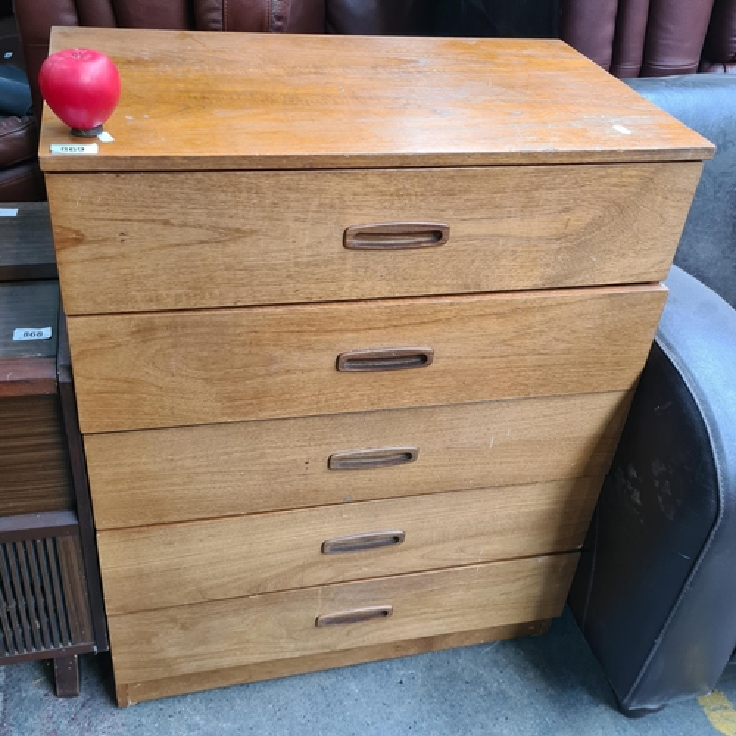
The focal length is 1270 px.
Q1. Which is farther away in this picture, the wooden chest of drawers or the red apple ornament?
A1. wooden chest of drawers

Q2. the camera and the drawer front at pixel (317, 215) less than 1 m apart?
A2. No

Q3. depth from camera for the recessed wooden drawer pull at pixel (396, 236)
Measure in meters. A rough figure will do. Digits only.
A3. 1.6

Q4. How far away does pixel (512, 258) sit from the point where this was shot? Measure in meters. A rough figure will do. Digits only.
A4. 1.6

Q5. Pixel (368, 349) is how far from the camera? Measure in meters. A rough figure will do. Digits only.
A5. 1.7

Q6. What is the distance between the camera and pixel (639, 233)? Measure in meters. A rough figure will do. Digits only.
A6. 1.6

